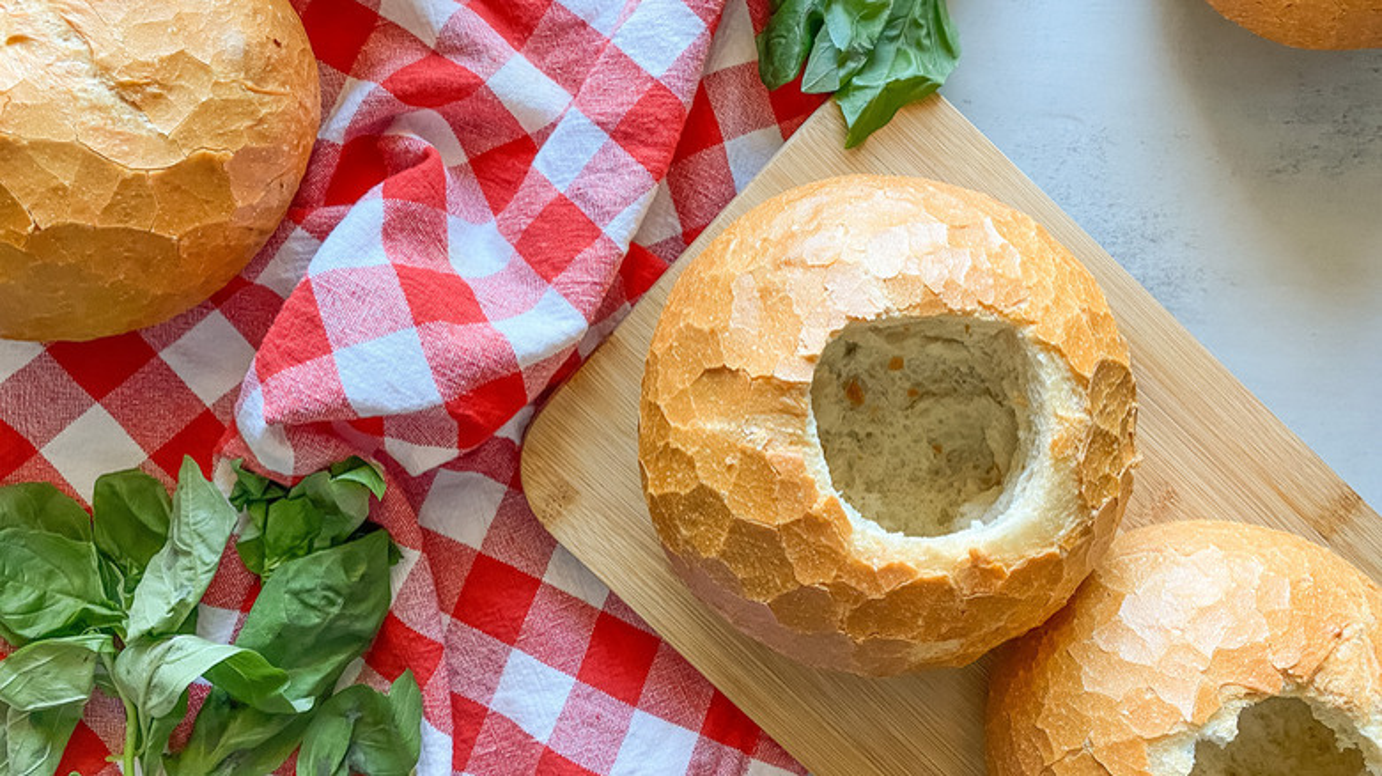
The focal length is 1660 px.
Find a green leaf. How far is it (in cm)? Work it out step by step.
Pixel: (192, 661)
Opposite edges: (116, 667), (310, 700)
Size in the image = √((310 − 116)² + (700 − 667)²) = 197 px
Physical size ≈ 6.2 cm
Distance = focal length × physical size / size in the image = 1660 × 6.2 / 197 = 52.2 cm
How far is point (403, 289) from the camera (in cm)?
53.4
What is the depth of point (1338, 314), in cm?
57.3
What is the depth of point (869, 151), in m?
0.553
